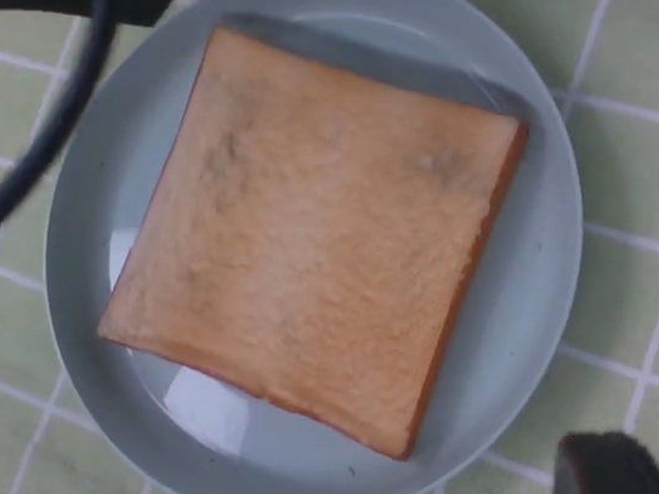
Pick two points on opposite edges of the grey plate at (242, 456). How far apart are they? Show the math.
Real span ≈ 18.6 cm
Edge pixels: (78, 392), (550, 97)
Apparent span = √((550 - 78)² + (392 - 97)²) = 557 px
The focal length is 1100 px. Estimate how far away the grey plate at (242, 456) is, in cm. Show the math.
Distance from the camera = focal length · real span / apparent span = 1100 · 18.6 / 557 = 36.7 cm
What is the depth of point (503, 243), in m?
0.359
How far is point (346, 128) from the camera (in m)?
0.364
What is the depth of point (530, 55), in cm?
36.9
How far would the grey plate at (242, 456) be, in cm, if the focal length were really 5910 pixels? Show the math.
Distance from the camera = focal length · real span / apparent span = 5910 · 18.6 / 557 = 197.4 cm
